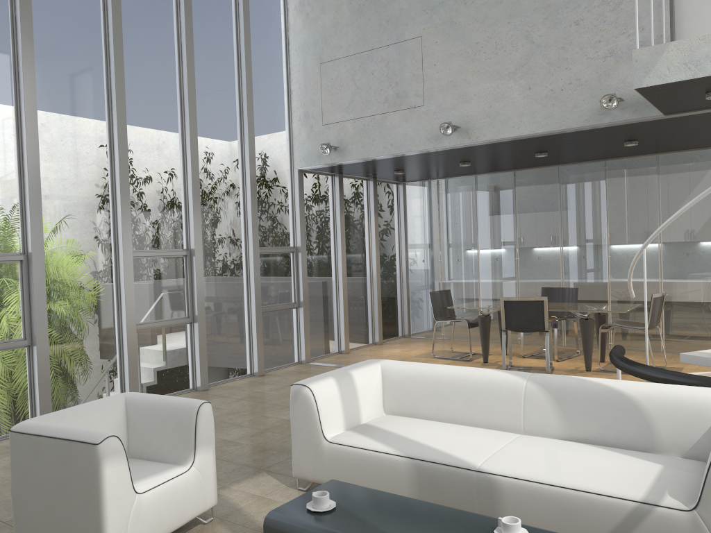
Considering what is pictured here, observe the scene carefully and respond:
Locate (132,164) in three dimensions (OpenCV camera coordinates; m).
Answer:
(-2.34, -1.08, 6.49)

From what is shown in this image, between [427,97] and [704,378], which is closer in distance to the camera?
[704,378]

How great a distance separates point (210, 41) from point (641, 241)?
6.23m

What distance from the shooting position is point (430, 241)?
10393 mm

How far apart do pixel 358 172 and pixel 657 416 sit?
251 inches

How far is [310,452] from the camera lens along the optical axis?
385cm

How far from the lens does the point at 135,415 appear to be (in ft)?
11.9

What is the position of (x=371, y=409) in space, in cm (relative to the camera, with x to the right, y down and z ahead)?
(11, 98, 424)

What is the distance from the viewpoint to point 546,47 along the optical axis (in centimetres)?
638

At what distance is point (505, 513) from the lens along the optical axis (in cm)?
310

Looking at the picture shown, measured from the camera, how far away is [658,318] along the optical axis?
7.20 m

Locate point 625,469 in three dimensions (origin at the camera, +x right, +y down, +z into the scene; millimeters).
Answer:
(1347, 1012, 3068)

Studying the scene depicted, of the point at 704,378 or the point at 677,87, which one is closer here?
the point at 704,378

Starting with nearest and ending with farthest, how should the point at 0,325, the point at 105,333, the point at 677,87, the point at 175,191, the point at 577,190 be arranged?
the point at 677,87 → the point at 0,325 → the point at 105,333 → the point at 175,191 → the point at 577,190

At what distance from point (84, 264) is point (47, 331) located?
75 cm

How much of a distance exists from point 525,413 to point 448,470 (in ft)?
2.39

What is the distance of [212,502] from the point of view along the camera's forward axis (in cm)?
352

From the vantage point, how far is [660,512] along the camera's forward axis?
2.69 metres

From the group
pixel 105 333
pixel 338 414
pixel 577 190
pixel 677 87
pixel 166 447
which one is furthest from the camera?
pixel 577 190

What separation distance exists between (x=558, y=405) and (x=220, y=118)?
5448 mm

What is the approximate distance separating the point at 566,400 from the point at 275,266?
17.1ft

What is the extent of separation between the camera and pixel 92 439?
113 inches

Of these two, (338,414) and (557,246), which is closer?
(338,414)
